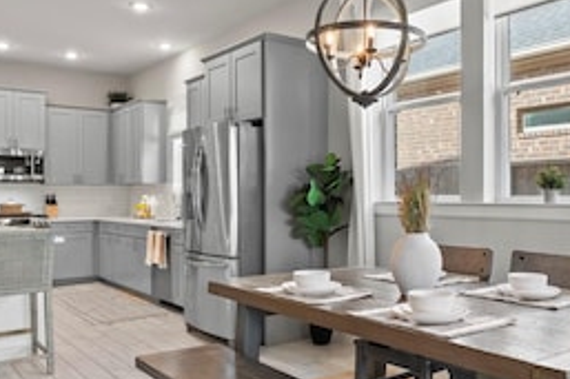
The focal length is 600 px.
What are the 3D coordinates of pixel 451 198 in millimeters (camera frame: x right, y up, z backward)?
(1158, -63, -4022)

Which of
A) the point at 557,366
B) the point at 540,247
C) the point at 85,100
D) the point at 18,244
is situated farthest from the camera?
the point at 85,100

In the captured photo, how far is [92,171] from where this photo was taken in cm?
824

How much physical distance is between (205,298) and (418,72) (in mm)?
2452

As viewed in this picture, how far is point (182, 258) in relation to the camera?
5.62 meters

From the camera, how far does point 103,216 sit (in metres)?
8.53

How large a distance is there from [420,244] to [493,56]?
1.97 metres

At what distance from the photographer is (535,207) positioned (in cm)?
328

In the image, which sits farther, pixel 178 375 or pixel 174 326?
pixel 174 326

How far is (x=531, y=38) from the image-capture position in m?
3.54

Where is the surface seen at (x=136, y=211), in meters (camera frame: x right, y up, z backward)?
(-1.90, -0.30, -8.12)

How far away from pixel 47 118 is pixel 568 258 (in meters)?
6.93

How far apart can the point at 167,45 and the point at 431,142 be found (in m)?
4.00

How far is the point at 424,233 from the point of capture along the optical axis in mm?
2273

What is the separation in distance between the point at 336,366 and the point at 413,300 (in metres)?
2.32

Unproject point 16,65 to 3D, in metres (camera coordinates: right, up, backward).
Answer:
(-3.38, 1.59, -8.11)

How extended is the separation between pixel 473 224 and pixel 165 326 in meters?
2.91

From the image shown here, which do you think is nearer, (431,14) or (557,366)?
(557,366)

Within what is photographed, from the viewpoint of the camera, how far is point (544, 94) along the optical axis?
3438mm

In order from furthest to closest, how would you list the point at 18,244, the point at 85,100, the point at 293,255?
the point at 85,100, the point at 293,255, the point at 18,244

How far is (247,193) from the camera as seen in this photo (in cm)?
470

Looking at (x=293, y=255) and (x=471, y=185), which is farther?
(x=293, y=255)

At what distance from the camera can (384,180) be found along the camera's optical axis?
14.9ft
